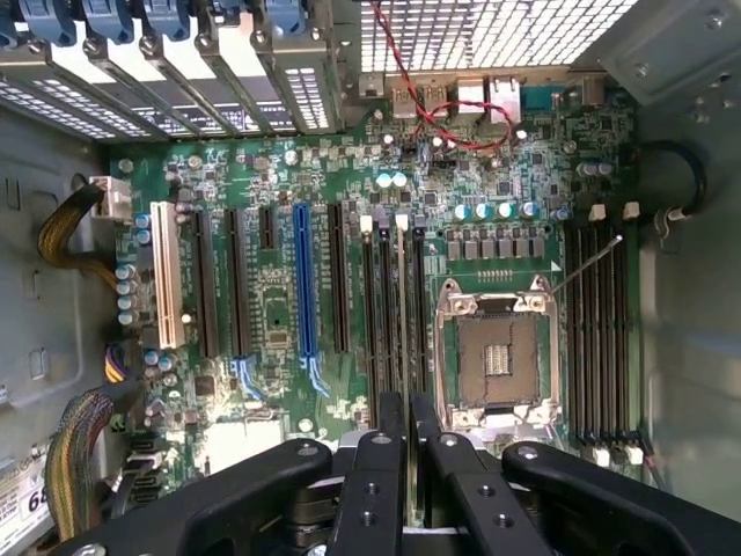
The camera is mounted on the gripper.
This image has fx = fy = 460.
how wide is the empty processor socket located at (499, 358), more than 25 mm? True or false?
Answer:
True.
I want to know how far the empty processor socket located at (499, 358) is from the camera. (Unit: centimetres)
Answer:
28.4 cm.
